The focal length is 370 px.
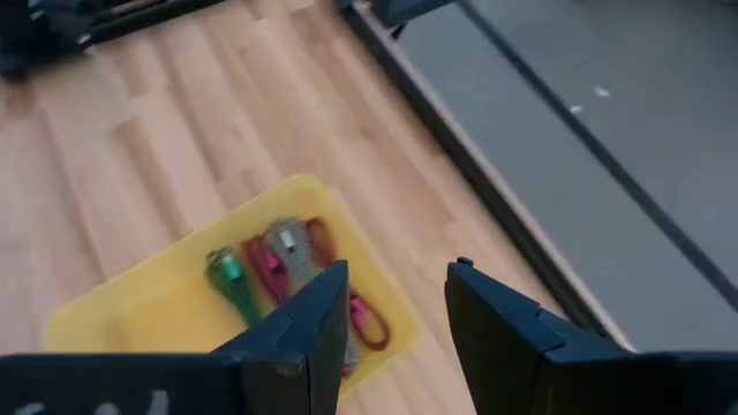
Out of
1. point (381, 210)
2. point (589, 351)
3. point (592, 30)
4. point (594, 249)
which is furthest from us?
point (592, 30)

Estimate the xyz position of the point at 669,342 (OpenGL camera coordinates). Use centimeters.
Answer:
(108.5, -46.6, -132.2)

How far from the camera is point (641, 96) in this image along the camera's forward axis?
172.3cm

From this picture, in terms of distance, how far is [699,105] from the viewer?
1734mm

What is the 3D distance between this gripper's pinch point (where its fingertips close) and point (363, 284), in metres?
0.288

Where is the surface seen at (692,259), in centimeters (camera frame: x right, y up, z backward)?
(128.0, -18.4, -144.9)

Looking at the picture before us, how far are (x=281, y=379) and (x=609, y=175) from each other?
6.016ft

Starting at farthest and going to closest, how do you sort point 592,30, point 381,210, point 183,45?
point 592,30 > point 183,45 > point 381,210

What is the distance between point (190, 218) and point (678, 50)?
2.423 metres

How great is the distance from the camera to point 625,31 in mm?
1867

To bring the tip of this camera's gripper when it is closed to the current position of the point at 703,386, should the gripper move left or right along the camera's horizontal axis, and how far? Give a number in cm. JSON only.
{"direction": "right", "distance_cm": 2.2}

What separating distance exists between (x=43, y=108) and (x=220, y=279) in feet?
1.026

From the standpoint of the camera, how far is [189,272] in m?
0.380

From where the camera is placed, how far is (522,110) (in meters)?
1.630

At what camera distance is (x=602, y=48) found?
180.8 centimetres

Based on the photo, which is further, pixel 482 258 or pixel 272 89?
pixel 272 89

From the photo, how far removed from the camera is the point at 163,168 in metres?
0.419

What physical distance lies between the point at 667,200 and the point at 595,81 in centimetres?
62.3

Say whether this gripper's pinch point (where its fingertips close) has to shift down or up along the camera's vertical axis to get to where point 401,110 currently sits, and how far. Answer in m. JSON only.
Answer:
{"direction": "up", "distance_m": 0.149}

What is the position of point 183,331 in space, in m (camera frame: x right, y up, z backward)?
(-0.178, -0.115, -0.360)

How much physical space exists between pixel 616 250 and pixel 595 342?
1.659 m

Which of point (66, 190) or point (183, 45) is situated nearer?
point (66, 190)

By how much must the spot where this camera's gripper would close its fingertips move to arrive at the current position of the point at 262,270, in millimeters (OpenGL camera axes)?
(-116, -39, -267)

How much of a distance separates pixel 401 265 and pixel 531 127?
1.437 meters

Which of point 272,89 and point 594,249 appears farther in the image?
point 594,249

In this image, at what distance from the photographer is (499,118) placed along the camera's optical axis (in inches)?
63.09

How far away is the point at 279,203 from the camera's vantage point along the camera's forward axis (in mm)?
415
